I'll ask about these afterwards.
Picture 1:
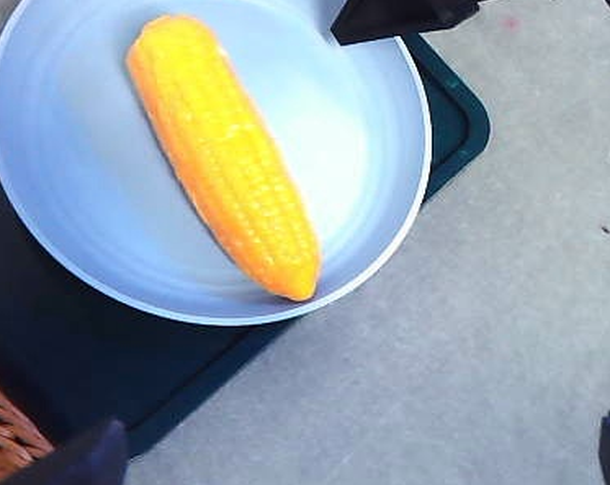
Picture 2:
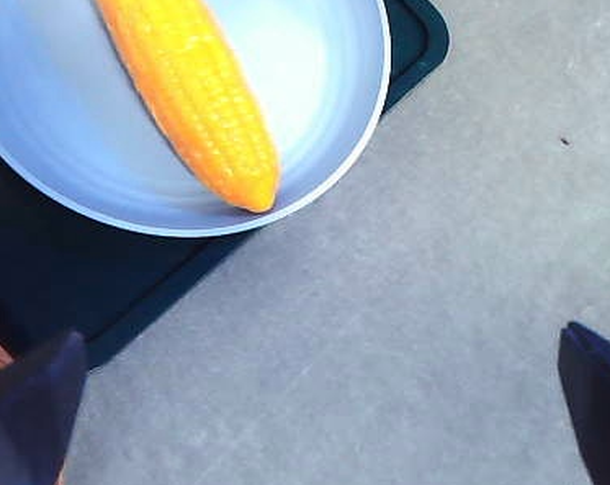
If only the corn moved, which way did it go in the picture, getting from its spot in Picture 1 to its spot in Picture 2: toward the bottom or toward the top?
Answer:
Toward the top
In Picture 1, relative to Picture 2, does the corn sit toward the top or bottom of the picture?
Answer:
Bottom
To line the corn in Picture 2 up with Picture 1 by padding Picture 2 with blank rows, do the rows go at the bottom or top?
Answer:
Top
